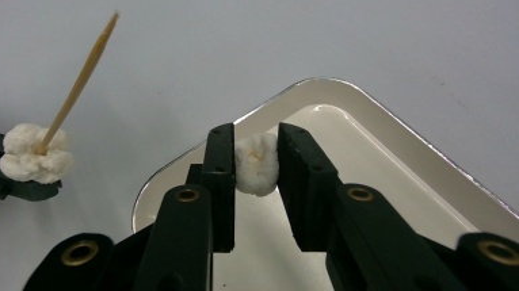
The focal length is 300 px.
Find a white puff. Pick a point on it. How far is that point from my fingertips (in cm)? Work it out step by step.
Where the fingertips would meet: pixel (254, 145), depth ~ 11.2 cm
White puff: pixel (256, 164), depth ~ 9.2 cm
Ahead = object depth - fingertip depth = 9.2 - 11.2 = -2.0 cm
Right of the fingertips ~ -0.1 cm
Down from the fingertips ~ 0.5 cm
Distance = sqrt(ahead**2 + right**2 + down**2) = sqrt((-2.0)**2 + (-0.1)**2 + 0.5**2) = 2.1 cm
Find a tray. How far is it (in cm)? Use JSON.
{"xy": [419, 145], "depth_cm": 14.8}
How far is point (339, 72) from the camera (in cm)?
20.2
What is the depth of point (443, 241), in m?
0.14
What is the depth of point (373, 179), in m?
0.16
